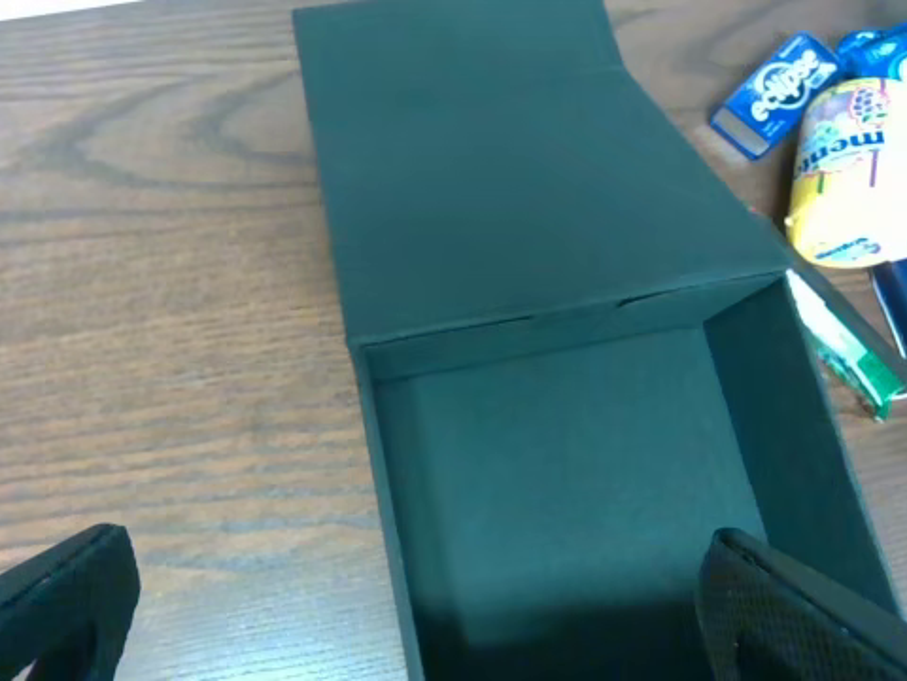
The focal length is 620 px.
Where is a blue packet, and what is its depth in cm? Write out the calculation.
Location: (758, 114)
Opposite edges: (731, 143), (826, 48)
Size in the image = √((826 - 731)² + (143 - 48)²) = 134 px
Physical size ≈ 8.4 cm
Distance from the camera = focal length × physical size / size in the image = 620 × 8.4 / 134 = 38.9 cm
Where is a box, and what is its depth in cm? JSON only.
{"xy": [599, 417], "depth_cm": 33.5}
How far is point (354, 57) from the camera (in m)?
0.386
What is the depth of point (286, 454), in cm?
32.4
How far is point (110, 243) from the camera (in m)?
0.350
